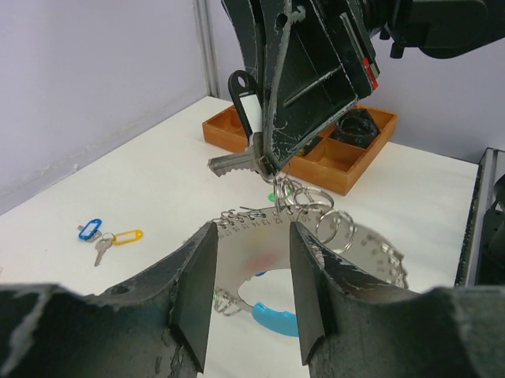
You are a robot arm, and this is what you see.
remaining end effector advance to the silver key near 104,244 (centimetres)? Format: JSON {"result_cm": 16.4}
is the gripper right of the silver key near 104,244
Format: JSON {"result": true}
